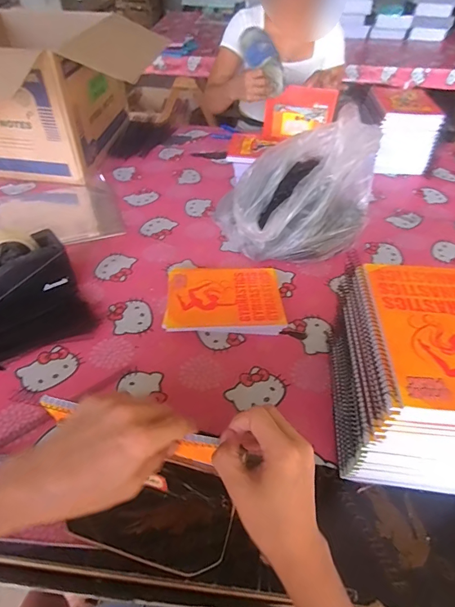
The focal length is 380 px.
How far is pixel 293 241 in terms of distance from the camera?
74.5 centimetres

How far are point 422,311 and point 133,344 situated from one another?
43.5cm

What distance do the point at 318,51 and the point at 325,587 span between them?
1.48 metres

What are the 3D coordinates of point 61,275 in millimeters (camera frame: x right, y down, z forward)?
(-303, -51, 696)

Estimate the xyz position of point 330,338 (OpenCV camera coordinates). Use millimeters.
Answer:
(175, 59, 644)

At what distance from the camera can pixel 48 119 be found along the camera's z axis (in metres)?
0.90

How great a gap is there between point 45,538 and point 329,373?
0.44 metres

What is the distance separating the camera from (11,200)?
3.286 feet

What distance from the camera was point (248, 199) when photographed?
0.76 metres

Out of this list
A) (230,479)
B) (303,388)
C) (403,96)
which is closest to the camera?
(230,479)

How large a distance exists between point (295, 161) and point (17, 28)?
103.2 centimetres

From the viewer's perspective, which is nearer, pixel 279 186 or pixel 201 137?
pixel 279 186

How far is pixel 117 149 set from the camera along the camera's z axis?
114.1cm

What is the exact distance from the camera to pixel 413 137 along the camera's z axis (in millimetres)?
1024

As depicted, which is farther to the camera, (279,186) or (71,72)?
(71,72)

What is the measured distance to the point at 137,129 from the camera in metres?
1.25

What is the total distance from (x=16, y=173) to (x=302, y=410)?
94.3cm

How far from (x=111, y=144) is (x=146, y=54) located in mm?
259

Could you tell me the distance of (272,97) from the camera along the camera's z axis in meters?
1.13

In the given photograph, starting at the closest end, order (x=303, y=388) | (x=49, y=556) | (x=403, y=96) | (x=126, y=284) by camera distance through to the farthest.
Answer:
1. (x=49, y=556)
2. (x=303, y=388)
3. (x=126, y=284)
4. (x=403, y=96)

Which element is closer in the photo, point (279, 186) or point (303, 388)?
point (303, 388)

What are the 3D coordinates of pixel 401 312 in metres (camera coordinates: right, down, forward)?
(0.192, 0.010, 0.419)

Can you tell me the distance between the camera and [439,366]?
36.8cm
